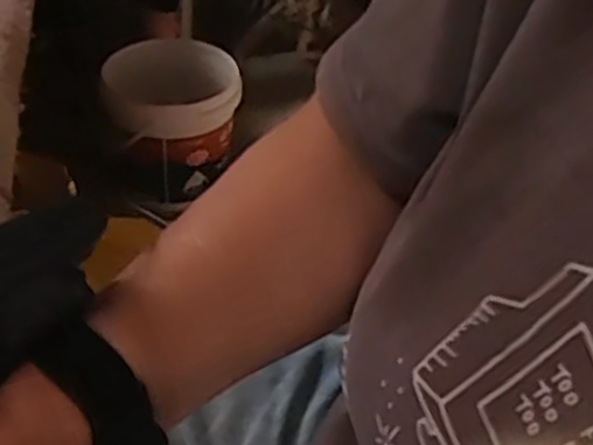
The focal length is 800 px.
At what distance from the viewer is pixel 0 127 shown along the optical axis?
0.51 m

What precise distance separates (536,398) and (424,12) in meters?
0.13

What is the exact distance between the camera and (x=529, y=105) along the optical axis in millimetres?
213

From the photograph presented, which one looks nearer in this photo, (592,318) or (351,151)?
(592,318)

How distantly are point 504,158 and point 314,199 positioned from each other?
9.8cm

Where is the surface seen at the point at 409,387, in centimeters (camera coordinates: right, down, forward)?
(3.1, 4.6, 22.5)

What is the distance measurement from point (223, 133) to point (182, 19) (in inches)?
12.00

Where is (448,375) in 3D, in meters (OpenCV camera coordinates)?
(0.040, 0.041, 0.213)

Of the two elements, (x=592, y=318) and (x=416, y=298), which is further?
(x=416, y=298)

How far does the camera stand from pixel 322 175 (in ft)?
1.00

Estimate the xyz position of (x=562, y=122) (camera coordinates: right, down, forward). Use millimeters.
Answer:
(65, -24, 206)

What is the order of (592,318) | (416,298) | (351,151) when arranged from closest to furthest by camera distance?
1. (592,318)
2. (416,298)
3. (351,151)

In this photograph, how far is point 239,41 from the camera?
59.27 inches

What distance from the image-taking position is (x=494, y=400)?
20.2 cm

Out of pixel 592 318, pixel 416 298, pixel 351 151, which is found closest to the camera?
pixel 592 318

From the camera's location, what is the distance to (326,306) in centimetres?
30.6

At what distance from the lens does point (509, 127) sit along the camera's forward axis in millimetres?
217

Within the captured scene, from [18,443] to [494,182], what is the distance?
0.15 m

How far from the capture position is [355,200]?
30.6cm

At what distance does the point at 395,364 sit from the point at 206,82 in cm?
106.1

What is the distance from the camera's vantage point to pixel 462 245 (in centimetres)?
22.3

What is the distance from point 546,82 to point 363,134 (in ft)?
0.31
